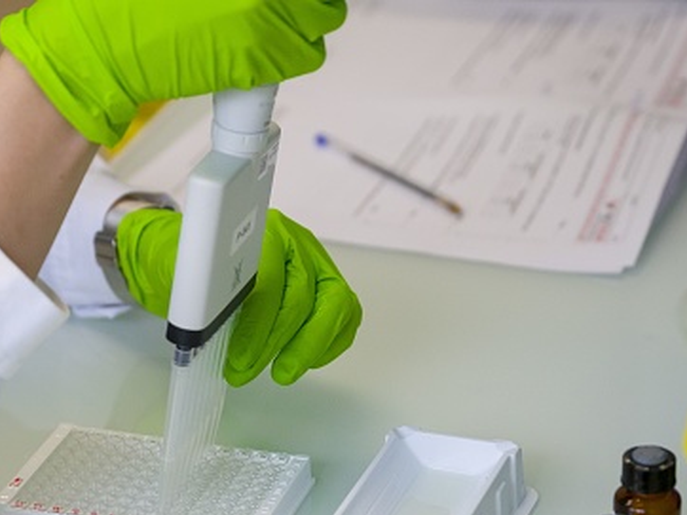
- Depth estimate for the blue pen @ 389,173, please. Tell me briefly.
- Relative to the camera, the blue pen @ 389,173 sits at a depth of 1.60 meters.
- Depth estimate for the paper document @ 490,179, please. Tell me briefly.
- Relative to the camera, the paper document @ 490,179 sits at a depth of 1.59 meters.
- Depth estimate for the green latex glove @ 274,306, please. Tell me briefly.
- Relative to the camera, the green latex glove @ 274,306 sits at a depth of 1.33 meters.
- Depth estimate for the electronic multichannel pipette @ 217,268, please. Tell me briefly.
- Relative to the camera, the electronic multichannel pipette @ 217,268 sits at a depth of 1.19 meters.
- Depth estimate for the spot at 541,10, please. Tell me briefly.
- Relative to the camera, the spot at 541,10 sits at a depth of 1.85 meters.
- Depth estimate for the spot at 410,329, please. Tell me briefly.
- Relative to the camera, the spot at 410,329 sits at a depth of 1.43 meters.
- What's the distance from my viewpoint to the spot at 663,238? Tell me briefly.
- The z-distance from the camera to the spot at 663,238 is 1.52 meters.
